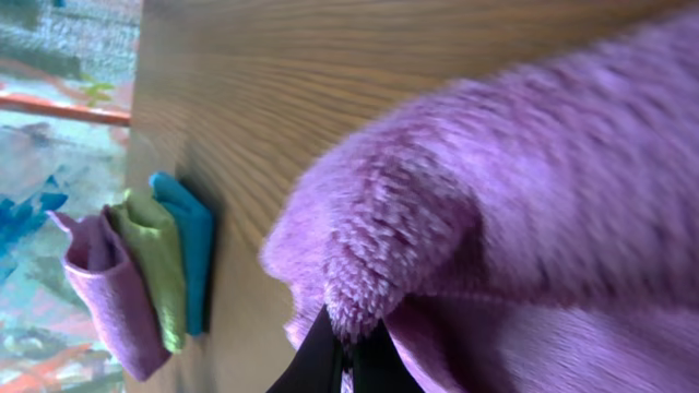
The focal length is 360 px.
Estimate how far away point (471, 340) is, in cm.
12.5
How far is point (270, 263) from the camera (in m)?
0.24
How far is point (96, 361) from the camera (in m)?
1.08
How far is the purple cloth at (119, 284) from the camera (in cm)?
27.0
